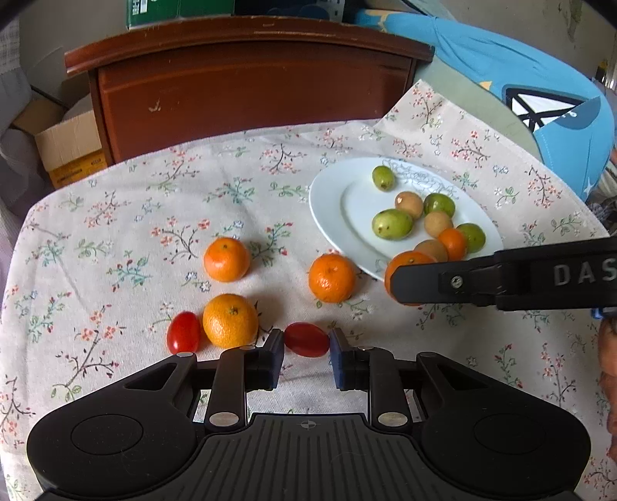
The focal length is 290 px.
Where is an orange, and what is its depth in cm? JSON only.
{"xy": [230, 319], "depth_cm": 15.5}
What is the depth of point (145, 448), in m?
0.044
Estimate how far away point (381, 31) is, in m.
0.279
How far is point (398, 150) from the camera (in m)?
0.381
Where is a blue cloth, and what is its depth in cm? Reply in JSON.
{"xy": [466, 52], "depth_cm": 28.0}
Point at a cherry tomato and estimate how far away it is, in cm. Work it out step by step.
Position in the image: (305, 338)
Opposite edges: (306, 322), (306, 356)
Apparent span = 356 - 322 = 34 px
True span ≈ 1.9 cm
Depth = focal length · true span / apparent span = 290 · 1.9 / 34 = 16.2 cm
